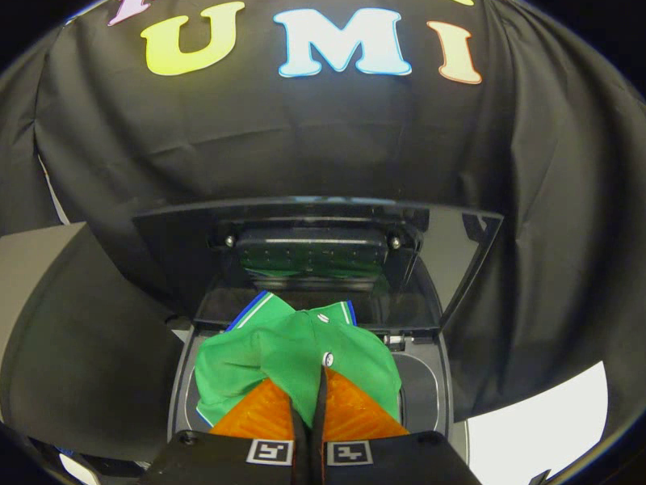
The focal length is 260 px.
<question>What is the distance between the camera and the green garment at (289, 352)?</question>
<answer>Roughly 12.7 cm</answer>
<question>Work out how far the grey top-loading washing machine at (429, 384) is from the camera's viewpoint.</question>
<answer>Roughly 30.0 cm</answer>
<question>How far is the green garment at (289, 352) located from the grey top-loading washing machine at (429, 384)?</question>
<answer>Roughly 29.2 cm</answer>
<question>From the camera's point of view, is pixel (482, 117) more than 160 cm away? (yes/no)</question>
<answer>No</answer>
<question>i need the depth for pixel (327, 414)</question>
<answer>Roughly 8.4 cm</answer>
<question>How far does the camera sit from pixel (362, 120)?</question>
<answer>Roughly 66.5 cm</answer>
